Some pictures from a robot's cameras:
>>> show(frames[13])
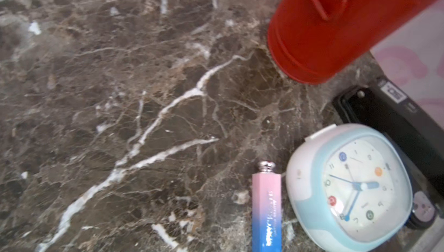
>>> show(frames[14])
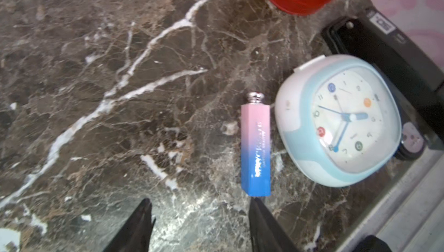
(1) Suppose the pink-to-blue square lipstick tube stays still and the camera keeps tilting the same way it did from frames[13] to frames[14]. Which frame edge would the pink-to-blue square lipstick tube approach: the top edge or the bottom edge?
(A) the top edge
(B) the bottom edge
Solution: (A) the top edge
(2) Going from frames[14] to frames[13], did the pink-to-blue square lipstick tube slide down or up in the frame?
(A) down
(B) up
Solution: (A) down
